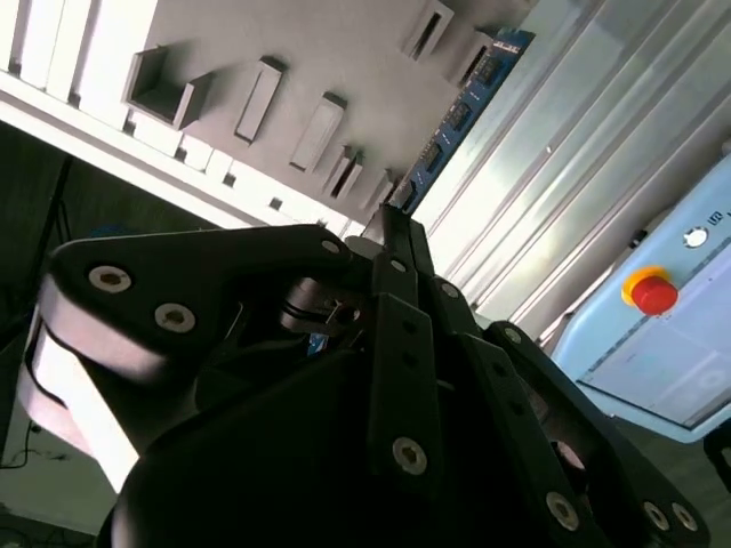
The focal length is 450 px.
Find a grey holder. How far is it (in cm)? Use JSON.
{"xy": [176, 105], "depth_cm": 30.4}
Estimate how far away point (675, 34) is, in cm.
29.9
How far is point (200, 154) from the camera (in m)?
0.34
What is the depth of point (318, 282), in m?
0.11
